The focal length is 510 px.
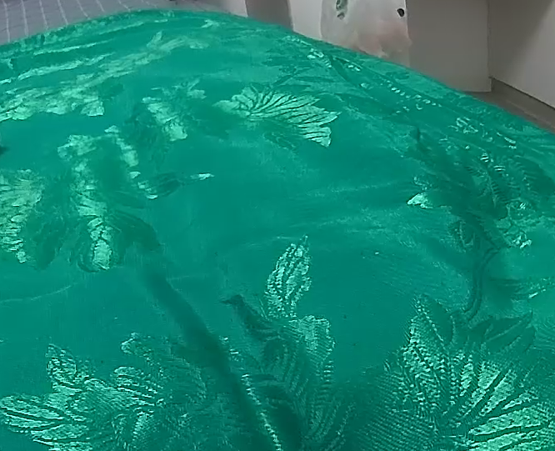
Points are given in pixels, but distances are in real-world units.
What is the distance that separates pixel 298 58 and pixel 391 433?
25.4 centimetres

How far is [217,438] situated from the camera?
0.101 meters

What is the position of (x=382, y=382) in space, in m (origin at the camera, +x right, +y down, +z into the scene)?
(0.025, 0.033, 0.110)

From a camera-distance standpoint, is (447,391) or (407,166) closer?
(447,391)

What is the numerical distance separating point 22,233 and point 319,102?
144 mm

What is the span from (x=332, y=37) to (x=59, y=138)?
1317 mm

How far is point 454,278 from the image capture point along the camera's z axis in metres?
0.134

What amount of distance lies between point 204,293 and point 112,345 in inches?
1.16

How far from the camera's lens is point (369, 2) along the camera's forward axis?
4.667 feet

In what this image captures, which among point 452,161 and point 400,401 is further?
point 452,161

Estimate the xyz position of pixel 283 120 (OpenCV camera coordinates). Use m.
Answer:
(0.004, -0.047, 0.229)

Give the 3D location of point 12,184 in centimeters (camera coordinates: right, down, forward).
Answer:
(-12.2, -2.4, 21.8)

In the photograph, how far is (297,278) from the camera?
140 mm

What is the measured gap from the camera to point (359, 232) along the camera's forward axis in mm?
154

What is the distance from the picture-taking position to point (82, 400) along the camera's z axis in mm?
108

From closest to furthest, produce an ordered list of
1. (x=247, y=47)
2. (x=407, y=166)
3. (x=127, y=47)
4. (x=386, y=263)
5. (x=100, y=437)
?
(x=100, y=437)
(x=386, y=263)
(x=407, y=166)
(x=247, y=47)
(x=127, y=47)

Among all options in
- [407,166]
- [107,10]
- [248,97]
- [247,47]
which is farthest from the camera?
[107,10]

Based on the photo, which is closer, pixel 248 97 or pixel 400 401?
pixel 400 401

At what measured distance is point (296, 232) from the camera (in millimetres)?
157

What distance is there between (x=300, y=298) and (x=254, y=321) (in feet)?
0.045

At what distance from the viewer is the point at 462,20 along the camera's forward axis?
2.145 metres

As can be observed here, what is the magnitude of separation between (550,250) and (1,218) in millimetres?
204

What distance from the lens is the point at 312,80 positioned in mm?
269
